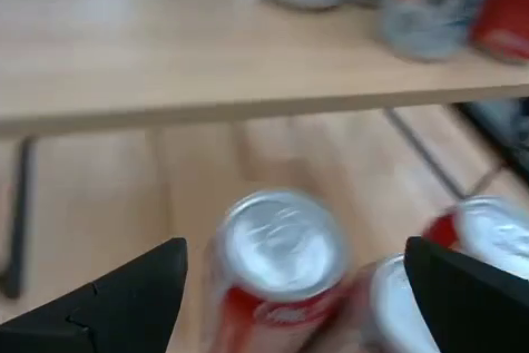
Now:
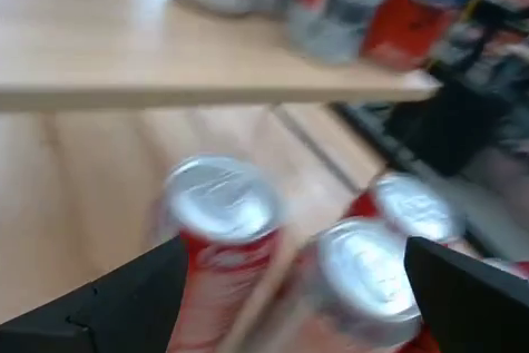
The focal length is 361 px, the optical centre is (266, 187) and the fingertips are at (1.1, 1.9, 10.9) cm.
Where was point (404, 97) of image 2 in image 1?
out of view
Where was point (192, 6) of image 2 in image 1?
[278, 1]
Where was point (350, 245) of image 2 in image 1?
[403, 286]
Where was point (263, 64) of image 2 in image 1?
[349, 65]
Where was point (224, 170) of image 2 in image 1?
[288, 207]
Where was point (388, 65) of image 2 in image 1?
[507, 53]
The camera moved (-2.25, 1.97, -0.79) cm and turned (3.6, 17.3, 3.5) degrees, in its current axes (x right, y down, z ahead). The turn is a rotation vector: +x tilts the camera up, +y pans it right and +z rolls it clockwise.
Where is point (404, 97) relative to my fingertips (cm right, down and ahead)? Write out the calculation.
Same point in image 1: out of view, so can't triangulate
Depth ≈ 30.7 cm
Right of the camera = (x − centre x) × depth / focal length = (404 − 266) × 30.7 / 361 = 11.7 cm
Down from the camera = (y − centre y) × depth / focal length = (97 − 187) × 30.7 / 361 = -7.7 cm
Offset = (right, down, depth) − fingertips = (11.7, -7.7, 30.7) − (1.1, 1.9, 10.9) = (10.6, -9.6, 19.8) cm
Between the fingers? no
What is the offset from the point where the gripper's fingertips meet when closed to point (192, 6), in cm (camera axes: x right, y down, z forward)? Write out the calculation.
Same point in image 1: (278, 1)
Lens distortion: small
Corrected for the turn = (278, 1) rotated by (-3.6, -17.3, -3.5) degrees = (157, 25)
Disparity in x = 157 − 192 = -35 px
Pixels from centre = 157 − 266 = -109 px
Depth = (focal length × move right − pixels from centre × move ahead) / disparity = (361 × (-2.25) − (-109) × (-0.79)) / (-35) = (-812.25 − 86.11) / (-35) = -898.36 / (-35) = 25.7 cm
Right of the camera = (x − centre x) × depth / focal length = (192 − 266) × 25.7 / 361 = -5.3 cm
Down from the camera = (y − centre y) × depth / focal length = (6 − 187) × 25.7 / 361 = -12.9 cm
Offset = (right, down, depth) − fingertips = (-5.3, -12.9, 25.7) − (1.1, 1.9, 10.9) = (-6.4, -14.8, 14.8) cm
Between the fingers? no
